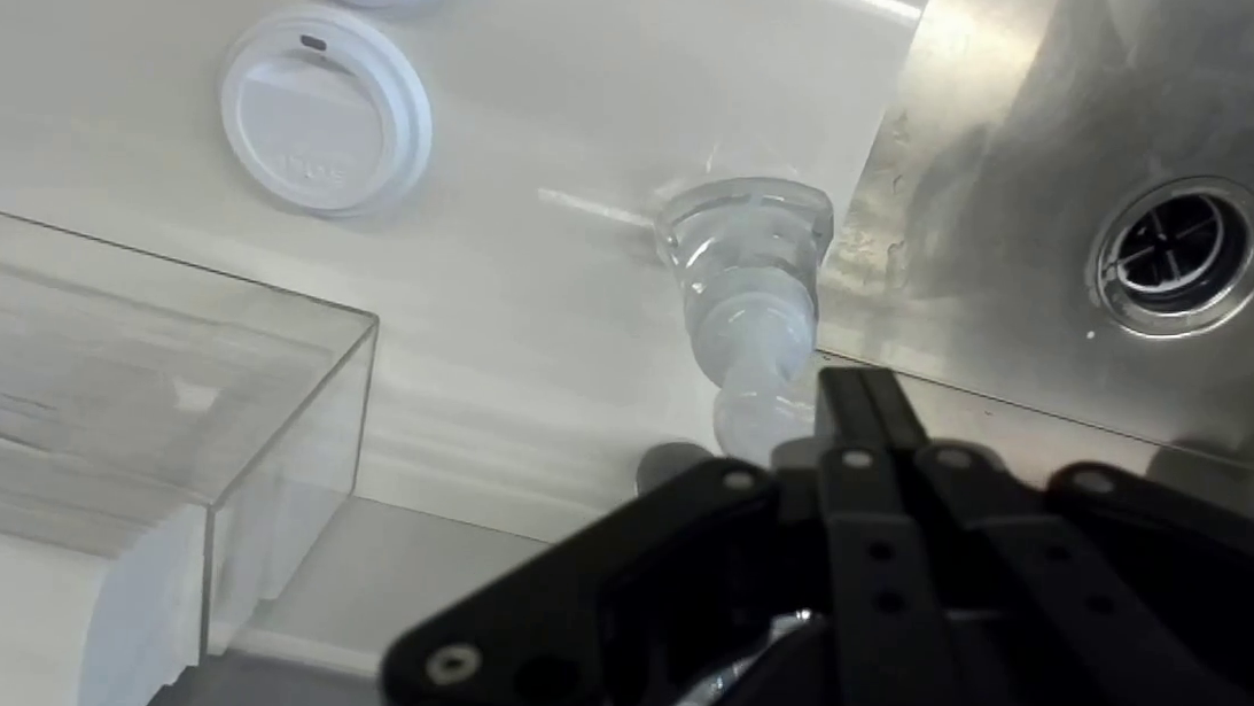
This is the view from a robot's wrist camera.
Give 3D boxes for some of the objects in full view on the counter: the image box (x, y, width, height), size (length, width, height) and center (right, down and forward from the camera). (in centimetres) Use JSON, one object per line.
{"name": "white plastic cup lid", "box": [220, 7, 211, 209], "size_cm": [8.4, 8.4, 1.9], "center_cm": [-12.9, -10.5, 38.1]}

